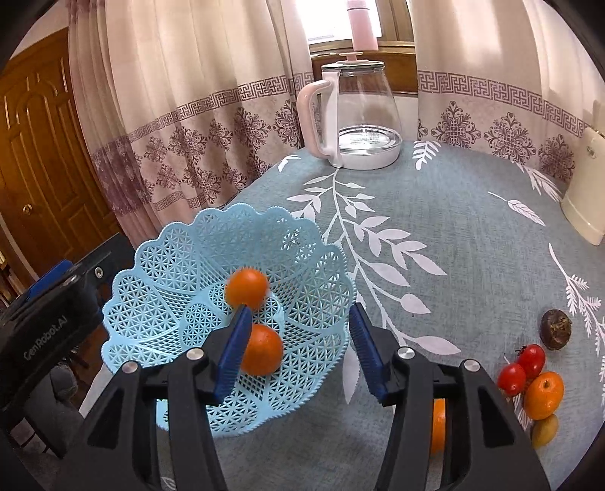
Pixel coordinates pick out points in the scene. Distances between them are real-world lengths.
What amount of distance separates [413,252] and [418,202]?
0.312 feet

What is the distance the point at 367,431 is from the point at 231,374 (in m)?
0.11

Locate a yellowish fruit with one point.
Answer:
(545,431)

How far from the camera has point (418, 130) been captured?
437mm

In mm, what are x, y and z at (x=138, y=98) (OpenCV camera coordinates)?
(-738, -684, 694)

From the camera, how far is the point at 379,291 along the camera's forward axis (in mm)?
204

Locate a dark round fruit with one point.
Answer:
(556, 329)

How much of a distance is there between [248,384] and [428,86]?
57.3 centimetres

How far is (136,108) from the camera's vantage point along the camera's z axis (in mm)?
723

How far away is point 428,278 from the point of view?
20.1cm

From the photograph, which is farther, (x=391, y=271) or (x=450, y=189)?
(x=450, y=189)

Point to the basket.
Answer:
(226, 314)

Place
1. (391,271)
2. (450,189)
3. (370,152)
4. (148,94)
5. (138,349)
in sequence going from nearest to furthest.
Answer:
1. (138,349)
2. (391,271)
3. (450,189)
4. (370,152)
5. (148,94)

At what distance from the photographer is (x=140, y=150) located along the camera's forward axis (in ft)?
2.80

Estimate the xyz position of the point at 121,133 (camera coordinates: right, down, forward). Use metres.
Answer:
(-0.983, -0.638, 0.874)

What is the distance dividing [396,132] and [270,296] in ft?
1.26

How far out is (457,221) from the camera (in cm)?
24.4

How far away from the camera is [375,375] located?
2.88 inches

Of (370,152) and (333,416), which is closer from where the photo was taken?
(333,416)

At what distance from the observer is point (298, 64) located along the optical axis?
1.508 feet
